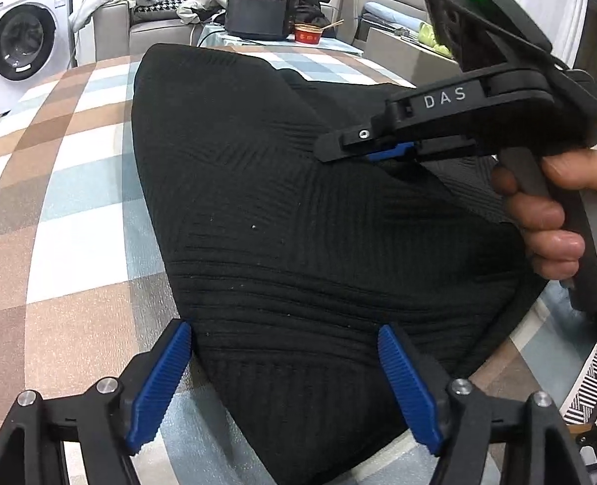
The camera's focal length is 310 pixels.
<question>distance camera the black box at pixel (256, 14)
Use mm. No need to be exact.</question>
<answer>947</answer>
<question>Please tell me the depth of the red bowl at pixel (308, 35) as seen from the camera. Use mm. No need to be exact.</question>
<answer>1072</answer>
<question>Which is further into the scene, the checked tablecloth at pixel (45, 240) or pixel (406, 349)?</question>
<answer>checked tablecloth at pixel (45, 240)</answer>
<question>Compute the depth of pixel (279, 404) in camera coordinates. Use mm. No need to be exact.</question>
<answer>108</answer>
